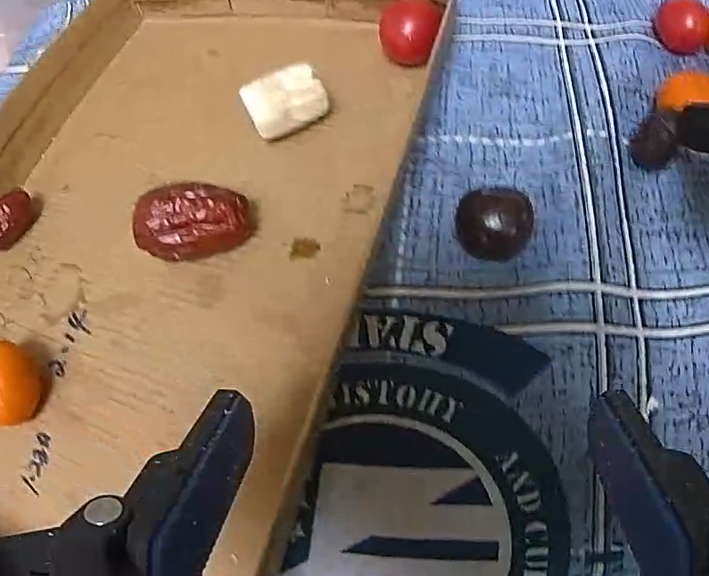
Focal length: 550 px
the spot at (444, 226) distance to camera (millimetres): 196
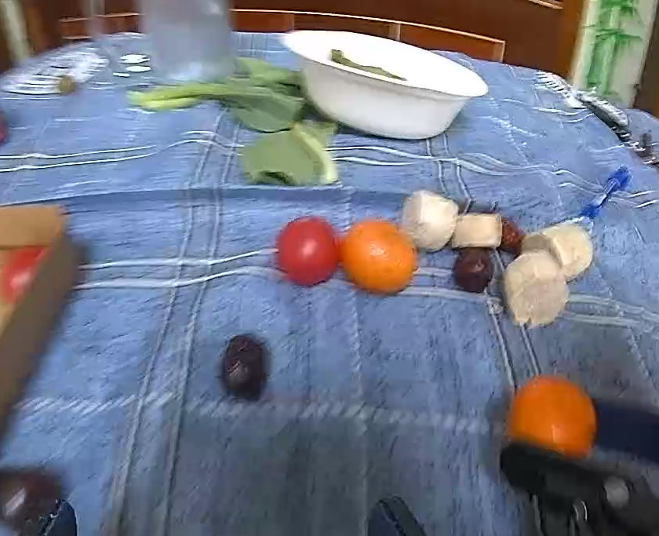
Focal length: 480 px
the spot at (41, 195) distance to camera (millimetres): 279
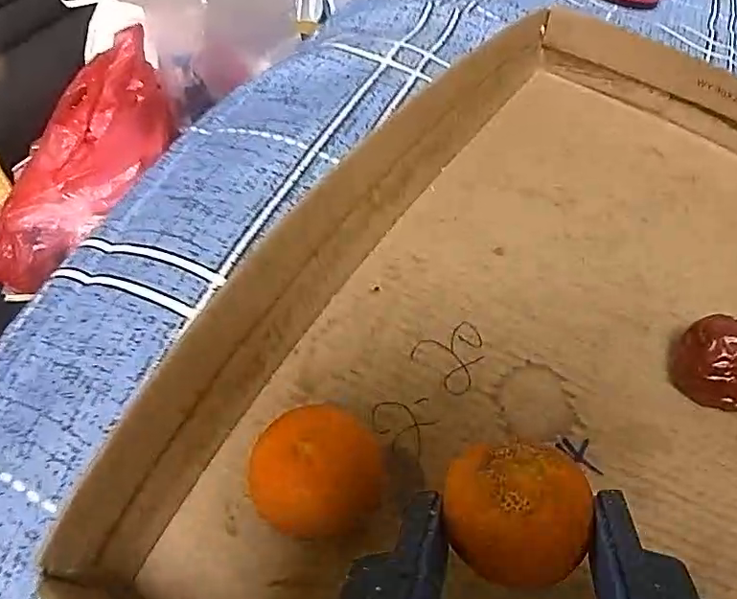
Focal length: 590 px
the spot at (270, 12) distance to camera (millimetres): 677
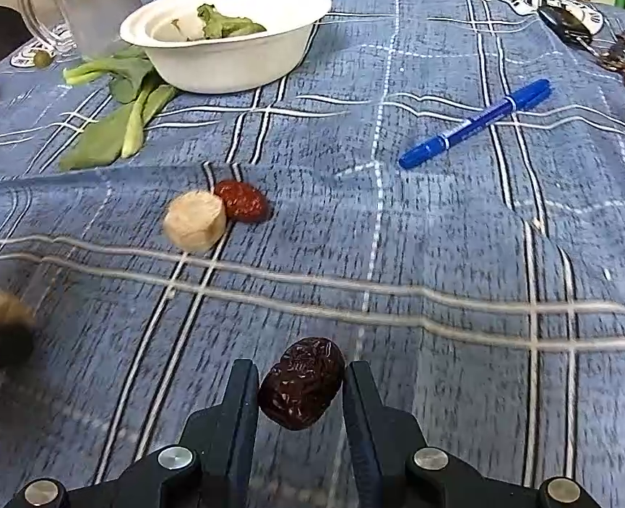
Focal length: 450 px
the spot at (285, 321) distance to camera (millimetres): 176
